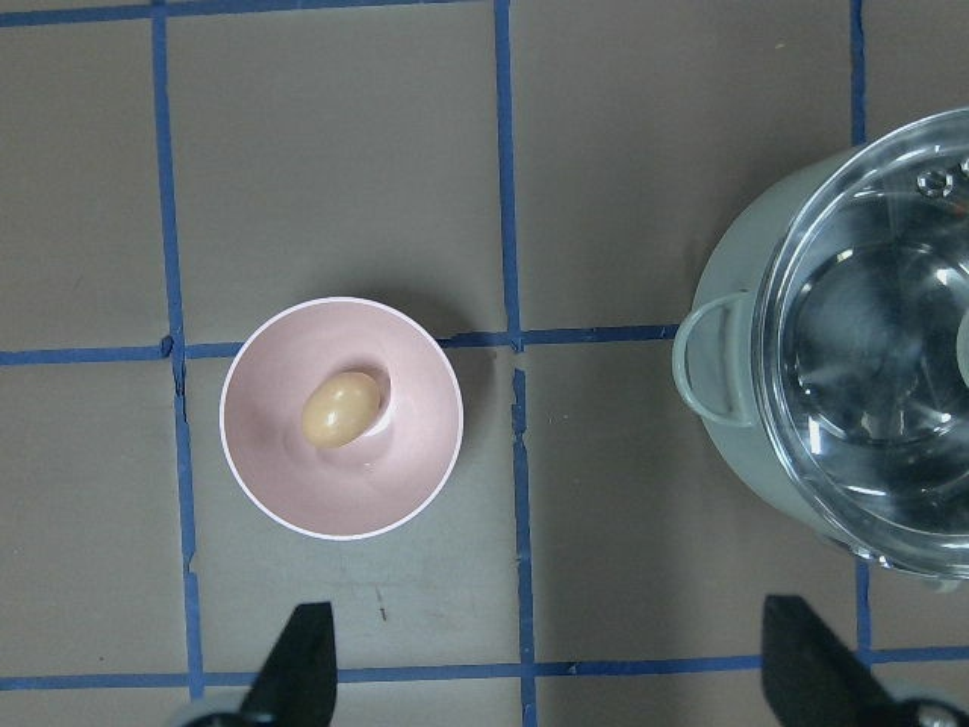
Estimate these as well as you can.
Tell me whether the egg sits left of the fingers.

yes

